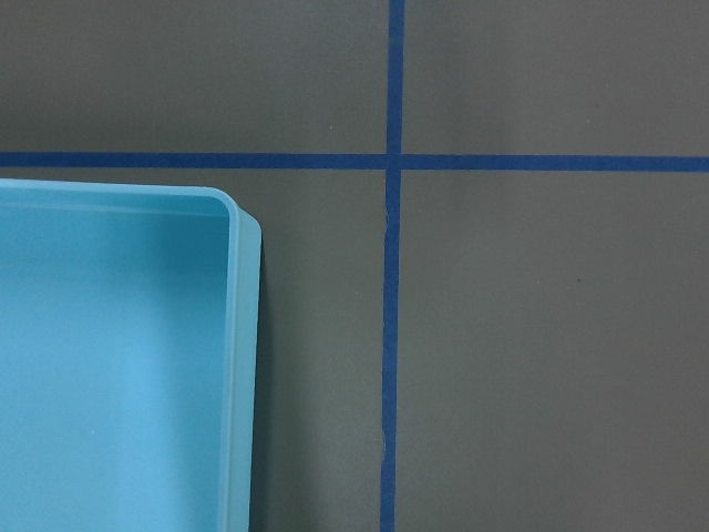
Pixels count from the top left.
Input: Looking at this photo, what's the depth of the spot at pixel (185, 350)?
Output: 35.4 cm.
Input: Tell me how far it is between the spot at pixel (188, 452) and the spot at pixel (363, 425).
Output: 12.3 cm.
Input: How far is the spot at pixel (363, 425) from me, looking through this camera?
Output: 35.8 cm.
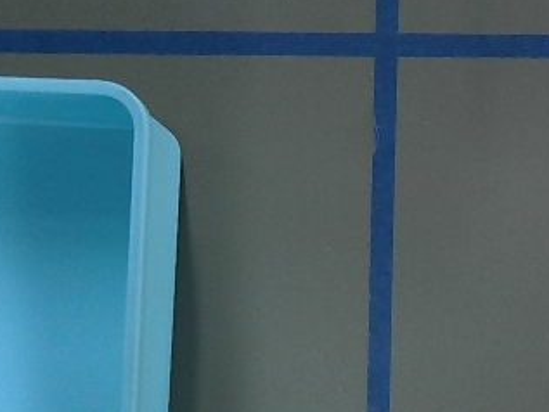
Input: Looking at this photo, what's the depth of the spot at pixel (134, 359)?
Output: 26.0 cm.
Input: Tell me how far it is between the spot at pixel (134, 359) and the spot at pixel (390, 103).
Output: 16.3 cm.
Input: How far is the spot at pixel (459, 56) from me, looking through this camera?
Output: 34.9 cm.
